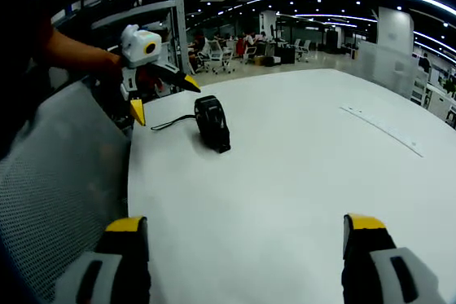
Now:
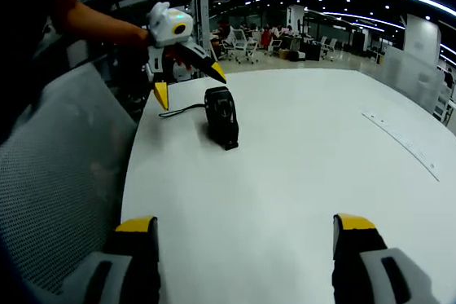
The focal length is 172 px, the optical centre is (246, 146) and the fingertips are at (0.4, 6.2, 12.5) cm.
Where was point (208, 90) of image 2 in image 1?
[198, 100]
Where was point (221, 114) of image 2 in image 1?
[212, 120]
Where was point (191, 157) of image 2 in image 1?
[188, 163]
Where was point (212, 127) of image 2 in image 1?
[203, 134]
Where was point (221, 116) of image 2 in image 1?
[212, 122]
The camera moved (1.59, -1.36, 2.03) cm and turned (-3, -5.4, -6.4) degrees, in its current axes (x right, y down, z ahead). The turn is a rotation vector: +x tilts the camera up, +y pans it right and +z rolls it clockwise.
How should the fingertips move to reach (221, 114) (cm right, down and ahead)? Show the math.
Match in image 1: (212, 120)
Lens distortion: small
Without the rotation = (212, 120) rotated by (3, 5.4, 6.4) degrees = (232, 108)
Disparity in x = 232 - 221 = 11 px
Pixels from centre = 232 - 246 = -14 px
Depth = (focal length * move right - pixels from centre * move ahead) / disparity = (172 * 1.59 - (-14) * 2.03) / 11 = (273.48 - (-28.42)) / 11 = 301.9 / 11 = 27.4 cm
Right of the camera: about -4.1 cm
Down from the camera: about -5.2 cm
From the fingertips = (right, down, depth) - fingertips = (-4.1, -5.2, 27.4) - (0.4, 6.2, 12.5) = (-4.5, -11.4, 14.9) cm
Would the fingertips close on that exact spot? no
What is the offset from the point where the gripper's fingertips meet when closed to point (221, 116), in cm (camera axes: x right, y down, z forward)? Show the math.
Match in image 1: (212, 122)
Lens distortion: small
Without the rotation = (212, 122) rotated by (3, 5.4, 6.4) degrees = (232, 110)
Disparity in x = 232 - 221 = 11 px
Pixels from centre = 232 - 246 = -14 px
Depth = (focal length * move right - pixels from centre * move ahead) / disparity = (172 * 1.59 - (-14) * 2.03) / 11 = (273.48 - (-28.42)) / 11 = 301.9 / 11 = 27.4 cm
Right of the camera: about -4.1 cm
Down from the camera: about -4.9 cm
From the fingertips = (right, down, depth) - fingertips = (-4.1, -4.9, 27.4) - (0.4, 6.2, 12.5) = (-4.5, -11.1, 14.9) cm
Would the fingertips close on that exact spot? no
